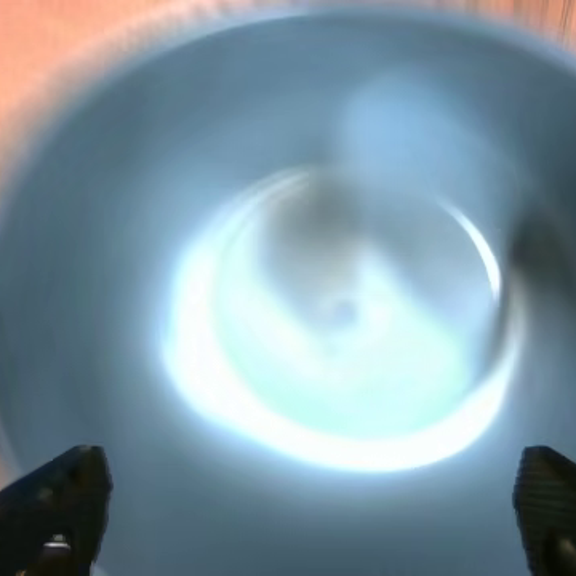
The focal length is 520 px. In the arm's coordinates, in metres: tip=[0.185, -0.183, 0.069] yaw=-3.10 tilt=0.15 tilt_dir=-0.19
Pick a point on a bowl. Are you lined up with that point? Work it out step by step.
Bowl: pixel (370, 263)
Going straight down, the gripper lands at: (339, 305)
Gap right in the image ~ 0.010 m
Gap up in the image ~ 0.015 m
Image right, in the arm's axes = (cos(yaw), sin(yaw)) = (cos(-3.10), sin(-3.10)) = (-0.999, -0.042)
Image up, in the arm's axes = (-sin(yaw), cos(yaw)) = (0.042, -0.999)
Move = gap right * image right + gap up * image up = 0.010 * (-0.999, -0.042) + 0.015 * (0.042, -0.999) = (-0.009, -0.015) m
Goal = tip + move = (0.185, -0.183) + (-0.009, -0.015) = (0.176, -0.198) m
Distance to move = sqrt((-0.009)**2 + (-0.015)**2) = 0.017 m
Lined up (within 0.02 m)? 0.017 < 0.02, so yes
